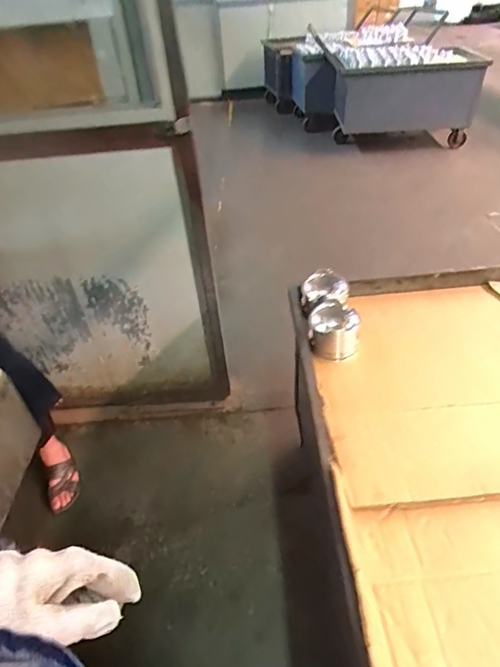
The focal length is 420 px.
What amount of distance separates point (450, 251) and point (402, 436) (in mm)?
2091

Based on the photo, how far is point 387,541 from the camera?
66.0cm

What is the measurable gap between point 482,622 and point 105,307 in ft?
4.07

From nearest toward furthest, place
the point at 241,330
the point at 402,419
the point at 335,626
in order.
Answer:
the point at 402,419 → the point at 335,626 → the point at 241,330

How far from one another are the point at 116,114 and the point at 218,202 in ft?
5.86

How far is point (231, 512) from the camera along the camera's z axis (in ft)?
4.50

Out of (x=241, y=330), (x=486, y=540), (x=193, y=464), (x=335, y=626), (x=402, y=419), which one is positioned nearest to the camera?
(x=486, y=540)

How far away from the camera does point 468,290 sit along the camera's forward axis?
1.06m

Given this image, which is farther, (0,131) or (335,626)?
(335,626)

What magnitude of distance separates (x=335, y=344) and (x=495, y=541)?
447mm

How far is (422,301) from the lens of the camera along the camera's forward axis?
106.5cm

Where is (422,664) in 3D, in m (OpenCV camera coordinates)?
(0.222, 0.426, 0.543)

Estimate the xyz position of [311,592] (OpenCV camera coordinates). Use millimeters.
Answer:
(185, 784, 1276)

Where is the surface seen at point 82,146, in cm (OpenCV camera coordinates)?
(-43.1, -48.3, 108.8)

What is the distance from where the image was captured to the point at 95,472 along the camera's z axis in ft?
4.94

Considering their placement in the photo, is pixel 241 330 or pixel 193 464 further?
pixel 241 330

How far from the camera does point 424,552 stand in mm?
642

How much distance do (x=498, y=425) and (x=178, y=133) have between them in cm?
95.0

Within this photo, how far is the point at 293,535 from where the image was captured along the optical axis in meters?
1.32

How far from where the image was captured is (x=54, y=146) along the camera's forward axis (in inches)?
41.27

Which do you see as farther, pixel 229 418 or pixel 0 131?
pixel 229 418

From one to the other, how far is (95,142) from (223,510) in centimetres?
115.4

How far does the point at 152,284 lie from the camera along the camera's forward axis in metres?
1.36
